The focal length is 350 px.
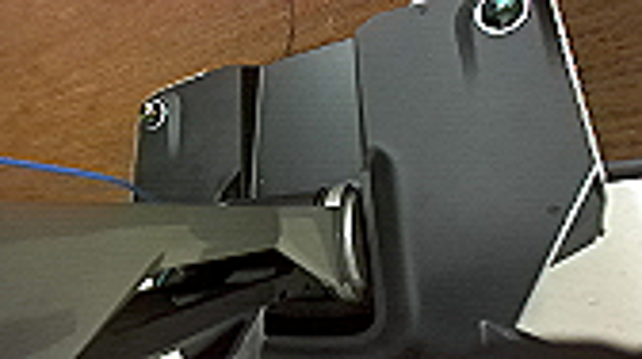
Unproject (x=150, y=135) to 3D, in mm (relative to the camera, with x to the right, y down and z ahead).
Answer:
(-288, -75, 588)

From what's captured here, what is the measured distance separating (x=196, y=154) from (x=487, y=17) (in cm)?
44.0

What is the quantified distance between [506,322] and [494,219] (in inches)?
3.99

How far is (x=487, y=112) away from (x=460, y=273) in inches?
7.11

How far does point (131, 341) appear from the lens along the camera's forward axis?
164 mm

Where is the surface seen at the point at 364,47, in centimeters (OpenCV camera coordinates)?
(5.9, -17.6, 45.9)

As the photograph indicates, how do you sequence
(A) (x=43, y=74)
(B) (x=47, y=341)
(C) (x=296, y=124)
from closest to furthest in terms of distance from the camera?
(B) (x=47, y=341)
(C) (x=296, y=124)
(A) (x=43, y=74)

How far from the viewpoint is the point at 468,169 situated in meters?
0.383

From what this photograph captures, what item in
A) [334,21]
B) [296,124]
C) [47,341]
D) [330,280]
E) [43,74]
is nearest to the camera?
[47,341]

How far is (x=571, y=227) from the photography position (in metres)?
0.368

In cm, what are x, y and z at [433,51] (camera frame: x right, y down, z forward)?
(13.9, -15.7, 42.4)

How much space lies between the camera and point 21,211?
0.443 feet

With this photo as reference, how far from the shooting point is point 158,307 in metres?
0.199

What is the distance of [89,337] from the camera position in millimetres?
137

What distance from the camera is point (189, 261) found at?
7.36 inches

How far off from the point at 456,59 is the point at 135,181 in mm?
527

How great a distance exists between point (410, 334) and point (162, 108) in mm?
502

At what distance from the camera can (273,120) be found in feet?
1.770

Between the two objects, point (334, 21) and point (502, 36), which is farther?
point (334, 21)

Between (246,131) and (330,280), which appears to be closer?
(330,280)

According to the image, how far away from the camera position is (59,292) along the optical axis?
0.129 metres

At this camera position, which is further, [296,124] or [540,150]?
[296,124]

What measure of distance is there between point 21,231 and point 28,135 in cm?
129.5
